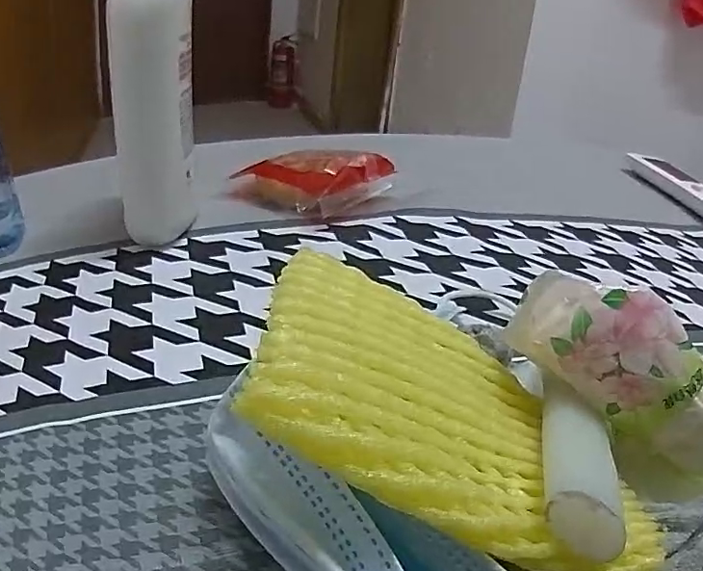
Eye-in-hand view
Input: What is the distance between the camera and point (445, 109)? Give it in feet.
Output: Approximately 5.4 ft
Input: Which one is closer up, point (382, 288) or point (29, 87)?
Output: Point (382, 288)
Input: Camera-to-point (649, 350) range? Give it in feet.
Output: Approximately 0.5 ft
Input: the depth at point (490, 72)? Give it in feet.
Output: Approximately 4.6 ft
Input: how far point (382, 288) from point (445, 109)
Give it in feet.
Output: Approximately 5.2 ft
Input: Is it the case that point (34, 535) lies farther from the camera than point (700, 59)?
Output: No
